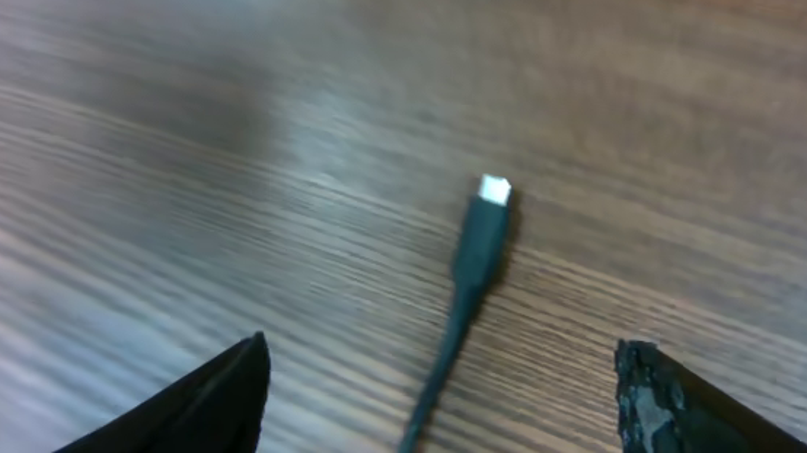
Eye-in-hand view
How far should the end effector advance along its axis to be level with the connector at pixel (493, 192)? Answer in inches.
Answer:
About 1.9in.
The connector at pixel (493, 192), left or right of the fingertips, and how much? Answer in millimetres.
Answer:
13mm right.
